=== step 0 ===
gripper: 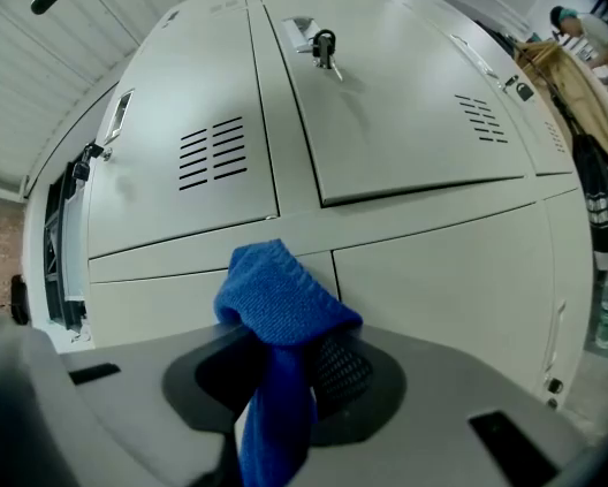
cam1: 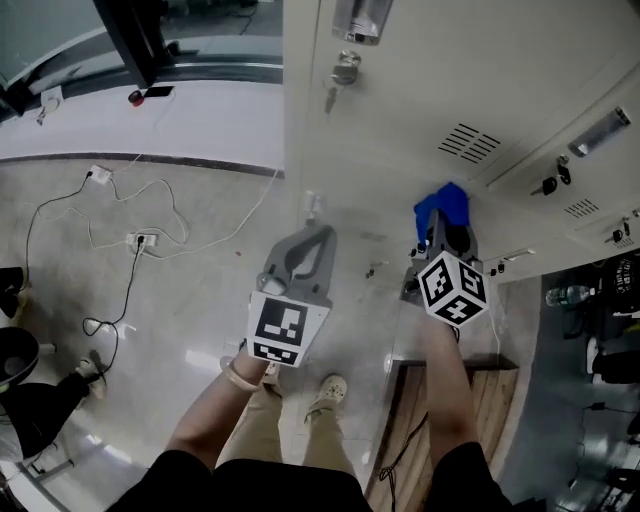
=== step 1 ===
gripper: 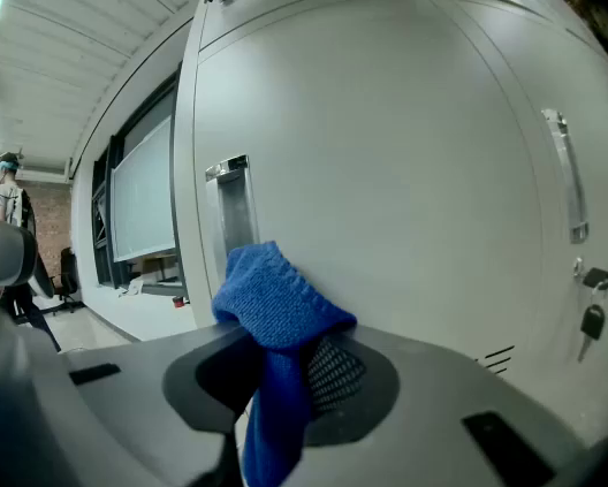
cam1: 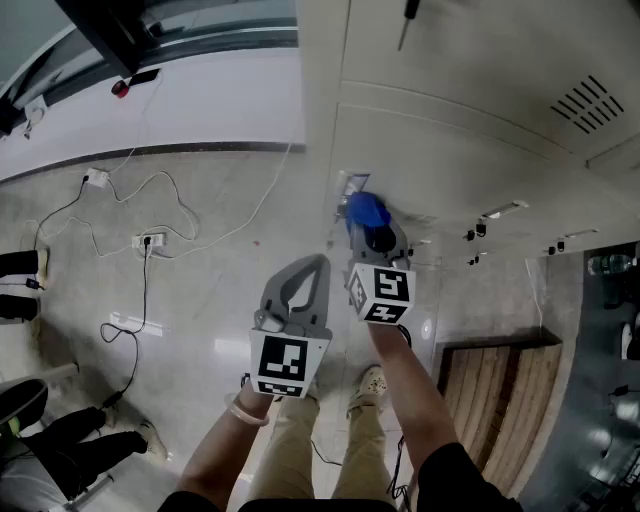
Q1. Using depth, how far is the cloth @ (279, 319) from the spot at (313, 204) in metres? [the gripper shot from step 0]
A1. 0.081 meters.

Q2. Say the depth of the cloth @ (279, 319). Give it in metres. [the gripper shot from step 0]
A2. 0.065 meters.

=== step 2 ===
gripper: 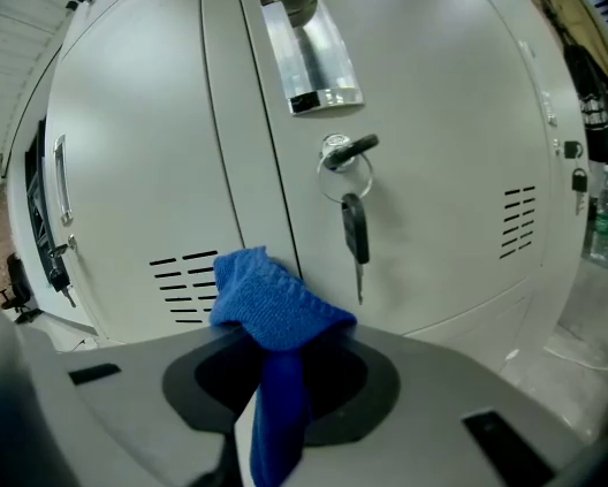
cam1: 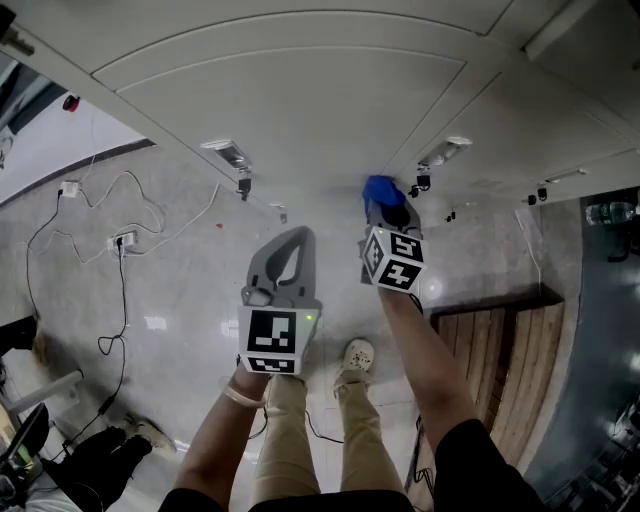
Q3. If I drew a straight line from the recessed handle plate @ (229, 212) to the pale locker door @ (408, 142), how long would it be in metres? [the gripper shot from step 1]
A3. 0.130 meters.

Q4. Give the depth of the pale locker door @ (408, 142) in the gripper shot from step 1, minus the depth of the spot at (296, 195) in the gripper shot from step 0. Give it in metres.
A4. -0.032 meters.

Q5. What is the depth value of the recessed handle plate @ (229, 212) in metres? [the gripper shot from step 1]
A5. 0.123 meters.

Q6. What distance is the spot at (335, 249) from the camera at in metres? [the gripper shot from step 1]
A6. 0.107 meters.

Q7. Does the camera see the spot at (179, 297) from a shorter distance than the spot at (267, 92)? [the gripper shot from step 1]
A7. No.

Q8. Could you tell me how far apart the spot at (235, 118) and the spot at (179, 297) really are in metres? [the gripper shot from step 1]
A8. 1.263 meters.

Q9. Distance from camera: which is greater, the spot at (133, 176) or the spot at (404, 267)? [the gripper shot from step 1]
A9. The spot at (133, 176).

